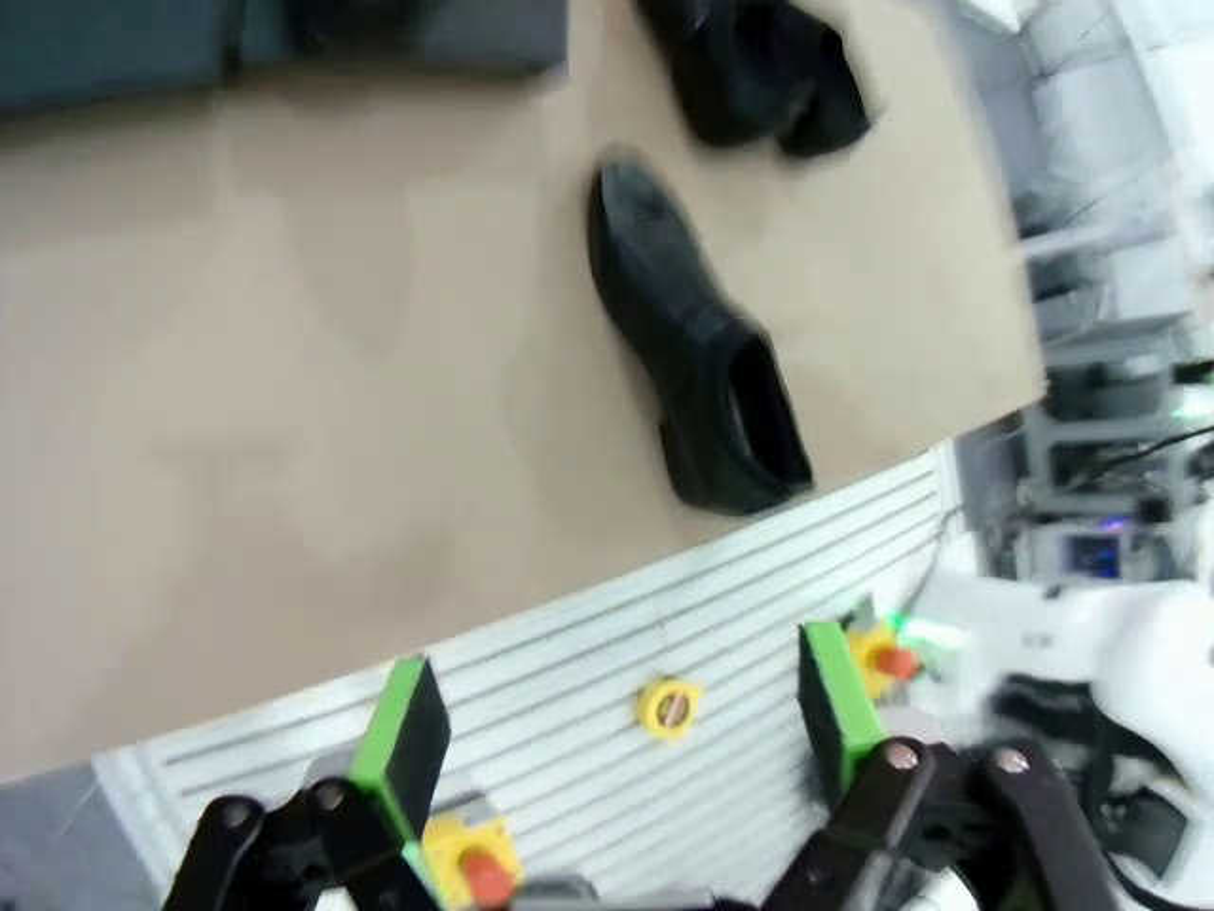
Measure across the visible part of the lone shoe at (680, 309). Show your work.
Actual size ≈ 26.1 cm
Edges: (623, 158), (758, 511)
Apparent size = sqrt((758 - 623)^2 + (511 - 158)^2) = 378 px
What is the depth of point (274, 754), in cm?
48.3
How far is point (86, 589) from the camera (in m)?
0.306
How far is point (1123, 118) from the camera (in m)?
2.506
